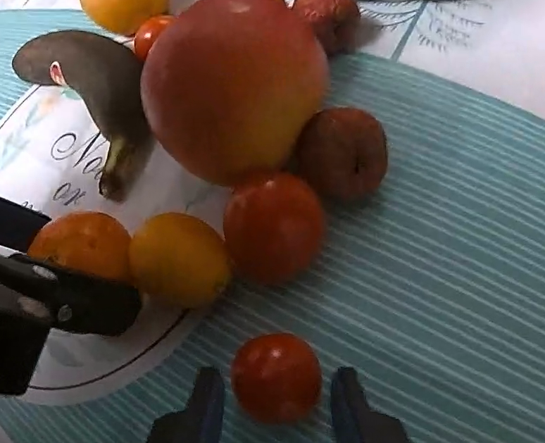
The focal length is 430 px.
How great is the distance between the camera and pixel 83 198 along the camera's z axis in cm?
19.2

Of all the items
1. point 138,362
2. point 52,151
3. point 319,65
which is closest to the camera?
point 319,65

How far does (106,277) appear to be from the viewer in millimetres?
138

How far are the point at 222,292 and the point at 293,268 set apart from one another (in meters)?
0.035

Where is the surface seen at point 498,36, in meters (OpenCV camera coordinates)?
(0.107, -0.092, 0.172)

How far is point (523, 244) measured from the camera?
134mm

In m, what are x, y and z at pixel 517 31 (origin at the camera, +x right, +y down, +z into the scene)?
(0.118, -0.096, 0.171)

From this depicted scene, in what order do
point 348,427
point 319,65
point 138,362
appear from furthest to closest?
point 138,362
point 319,65
point 348,427

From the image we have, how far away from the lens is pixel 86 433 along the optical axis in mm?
146

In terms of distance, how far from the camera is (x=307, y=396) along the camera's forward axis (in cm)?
11.7

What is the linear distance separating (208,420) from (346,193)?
3.30 inches

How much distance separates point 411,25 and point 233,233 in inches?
5.39

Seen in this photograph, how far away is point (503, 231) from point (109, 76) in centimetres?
18.1

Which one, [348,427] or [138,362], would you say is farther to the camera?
[138,362]

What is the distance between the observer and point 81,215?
14.7cm

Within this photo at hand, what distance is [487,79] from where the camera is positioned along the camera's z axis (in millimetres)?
164

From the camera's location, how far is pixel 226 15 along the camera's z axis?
12.4 cm

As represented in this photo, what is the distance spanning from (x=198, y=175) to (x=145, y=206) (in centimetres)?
4.4

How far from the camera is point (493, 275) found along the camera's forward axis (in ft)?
0.435

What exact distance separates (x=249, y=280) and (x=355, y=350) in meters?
0.046

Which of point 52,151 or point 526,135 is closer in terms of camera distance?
point 526,135

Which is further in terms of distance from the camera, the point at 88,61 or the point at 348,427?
the point at 88,61

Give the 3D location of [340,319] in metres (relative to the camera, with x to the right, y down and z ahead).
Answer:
(0.023, 0.033, 0.141)
